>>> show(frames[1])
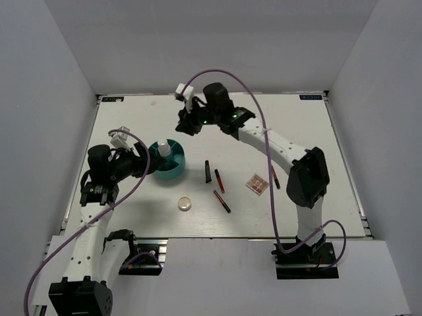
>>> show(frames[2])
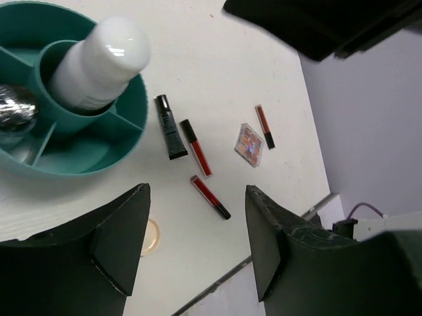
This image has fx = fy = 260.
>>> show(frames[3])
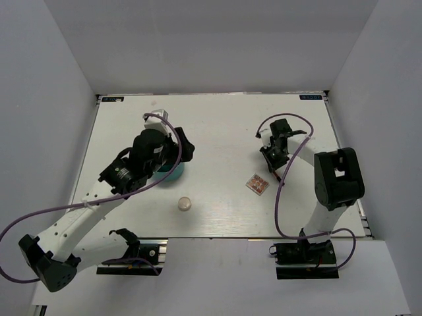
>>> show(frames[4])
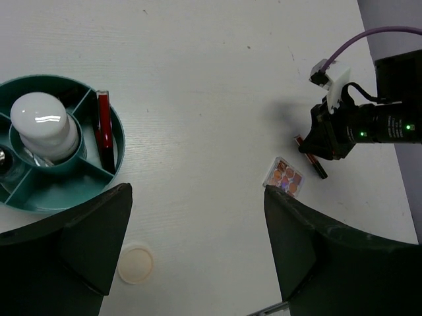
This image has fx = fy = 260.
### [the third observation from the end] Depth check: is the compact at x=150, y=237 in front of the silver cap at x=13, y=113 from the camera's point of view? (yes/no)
no

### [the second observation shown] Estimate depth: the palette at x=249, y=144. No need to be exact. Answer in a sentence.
The palette at x=249, y=144 sits about 0.54 metres away.

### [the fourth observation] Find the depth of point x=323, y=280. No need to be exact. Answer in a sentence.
It's roughly 0.07 metres from the lens.

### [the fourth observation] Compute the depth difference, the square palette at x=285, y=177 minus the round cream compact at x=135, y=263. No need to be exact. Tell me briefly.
Close to 0.13 metres.

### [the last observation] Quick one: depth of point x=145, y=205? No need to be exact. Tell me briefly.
Approximately 0.39 metres.

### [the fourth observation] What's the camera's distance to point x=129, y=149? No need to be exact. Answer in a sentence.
It's about 0.39 metres away.

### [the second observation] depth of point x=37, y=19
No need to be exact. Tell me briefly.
Close to 0.22 metres.

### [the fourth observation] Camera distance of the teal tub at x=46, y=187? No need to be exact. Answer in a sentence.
It's roughly 0.33 metres from the lens.

